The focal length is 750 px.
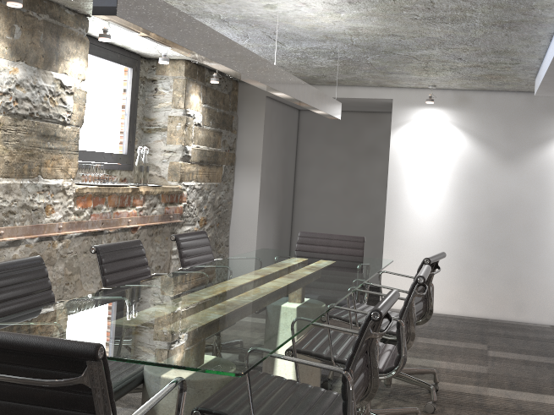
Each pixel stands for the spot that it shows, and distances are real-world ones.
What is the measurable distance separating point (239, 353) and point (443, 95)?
5.41 m

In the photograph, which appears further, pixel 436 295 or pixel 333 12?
pixel 436 295

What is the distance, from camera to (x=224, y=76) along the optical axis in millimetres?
7182

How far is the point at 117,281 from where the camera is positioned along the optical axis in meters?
3.67

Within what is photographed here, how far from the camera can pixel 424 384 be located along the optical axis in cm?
410

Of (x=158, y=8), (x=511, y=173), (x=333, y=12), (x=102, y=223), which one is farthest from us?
(x=511, y=173)

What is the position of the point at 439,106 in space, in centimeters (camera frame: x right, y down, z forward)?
(156, -97, 710)

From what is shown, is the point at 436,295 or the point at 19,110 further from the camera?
the point at 436,295

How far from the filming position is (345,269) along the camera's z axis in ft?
14.2

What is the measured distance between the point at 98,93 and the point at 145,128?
0.78 meters

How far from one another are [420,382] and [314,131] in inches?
200

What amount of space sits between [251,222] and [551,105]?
3126 millimetres

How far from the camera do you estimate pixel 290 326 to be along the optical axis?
2593 mm

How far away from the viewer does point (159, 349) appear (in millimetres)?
2167

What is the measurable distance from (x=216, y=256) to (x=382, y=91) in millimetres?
2285

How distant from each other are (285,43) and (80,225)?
6.10 feet

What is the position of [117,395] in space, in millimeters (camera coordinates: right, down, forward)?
(-532, 625, 2567)

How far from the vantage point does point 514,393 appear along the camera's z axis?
453 centimetres

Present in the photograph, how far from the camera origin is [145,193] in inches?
224

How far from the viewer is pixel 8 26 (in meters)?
4.01

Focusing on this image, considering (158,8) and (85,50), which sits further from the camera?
(85,50)

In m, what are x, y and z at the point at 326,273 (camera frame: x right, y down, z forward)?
(0.27, 0.36, 4.07)

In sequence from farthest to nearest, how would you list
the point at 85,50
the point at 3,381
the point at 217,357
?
the point at 85,50
the point at 217,357
the point at 3,381
